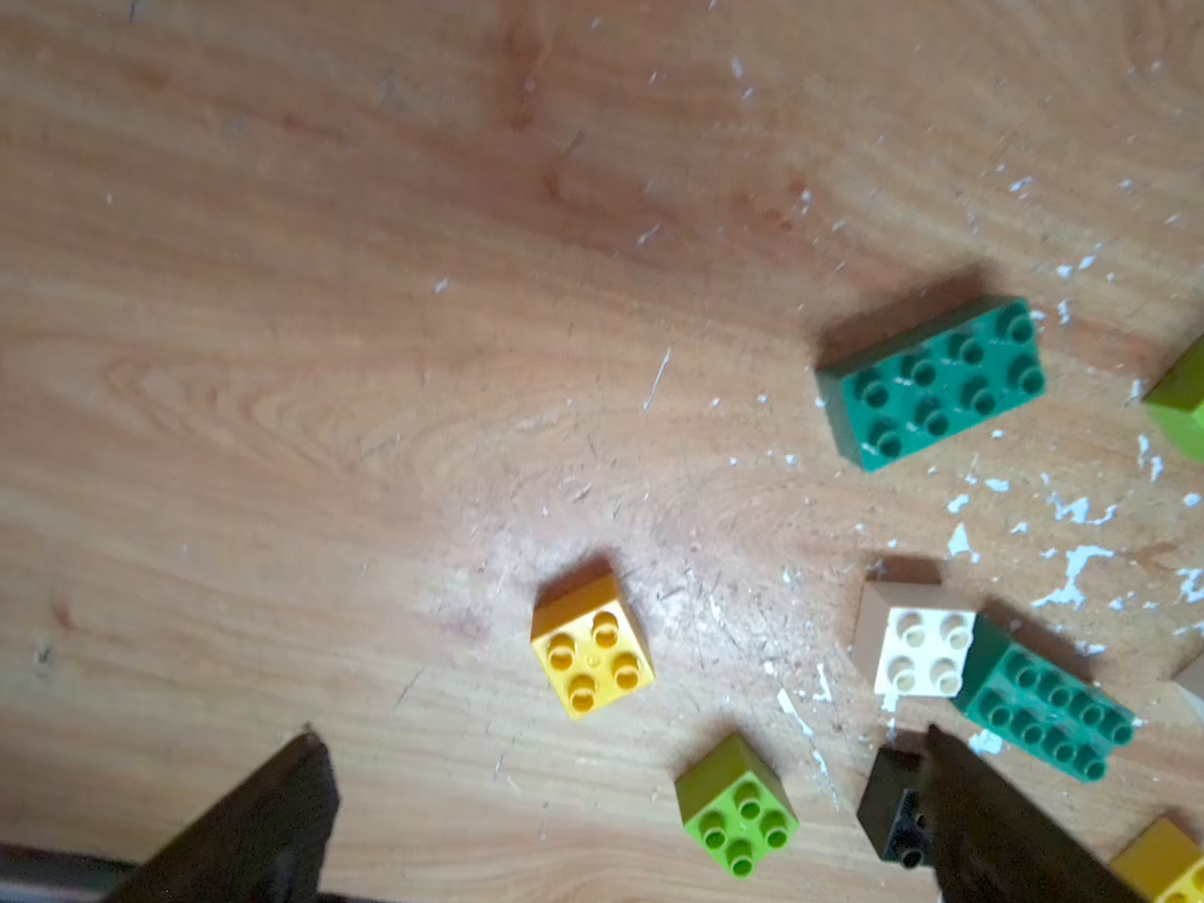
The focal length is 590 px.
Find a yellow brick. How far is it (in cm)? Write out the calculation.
Location: (587, 640)
Opposite edges: (544, 669), (637, 625)
Size in pixels = sqrt((637 - 544)^2 + (669 - 625)^2) = 103 px
True size: about 3.3 cm
Distance = focal length * true size / size in pixels = 590 * 3.3 / 103 = 18.9 cm
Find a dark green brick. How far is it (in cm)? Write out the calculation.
Location: (1020, 695)
Opposite edges: (1013, 744), (1061, 669)
Size in pixels = sqrt((1061 - 1013)^2 + (744 - 669)^2) = 89 px
True size: about 3.1 cm
Distance = focal length * true size / size in pixels = 590 * 3.1 / 89 = 20.6 cm
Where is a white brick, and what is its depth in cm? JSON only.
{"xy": [911, 645], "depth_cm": 20.0}
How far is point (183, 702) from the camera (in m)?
0.204
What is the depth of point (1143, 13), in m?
0.186
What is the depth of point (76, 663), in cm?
19.8
